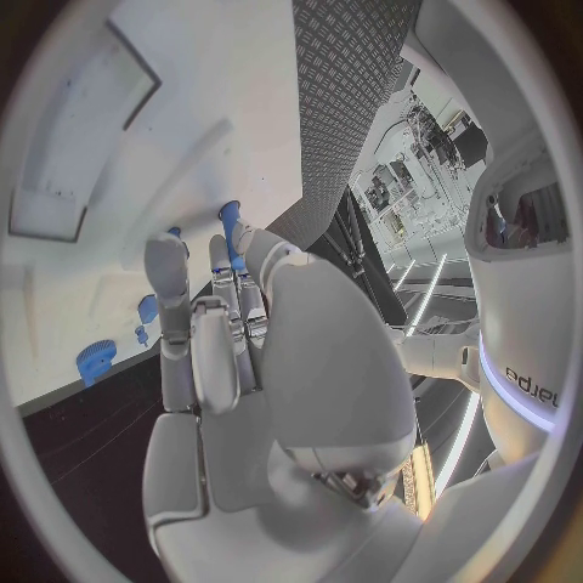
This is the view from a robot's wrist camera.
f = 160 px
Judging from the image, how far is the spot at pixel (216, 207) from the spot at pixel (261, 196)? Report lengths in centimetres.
5.4
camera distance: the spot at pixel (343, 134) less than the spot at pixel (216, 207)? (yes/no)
no
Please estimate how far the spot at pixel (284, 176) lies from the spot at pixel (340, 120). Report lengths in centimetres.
7.5
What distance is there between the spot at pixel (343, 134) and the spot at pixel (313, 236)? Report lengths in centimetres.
37.6
